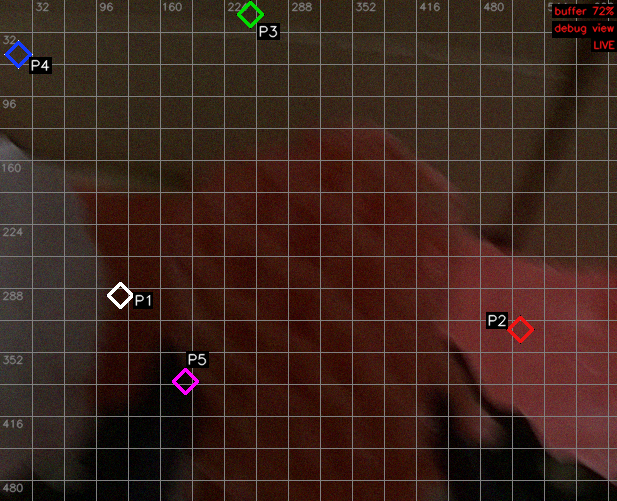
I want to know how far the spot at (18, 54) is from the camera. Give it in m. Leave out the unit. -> 0.125
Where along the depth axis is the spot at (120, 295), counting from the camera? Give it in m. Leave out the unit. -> 0.166
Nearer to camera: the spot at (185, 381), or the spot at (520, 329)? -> spot at (185, 381)
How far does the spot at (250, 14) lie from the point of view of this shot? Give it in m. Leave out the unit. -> 0.102
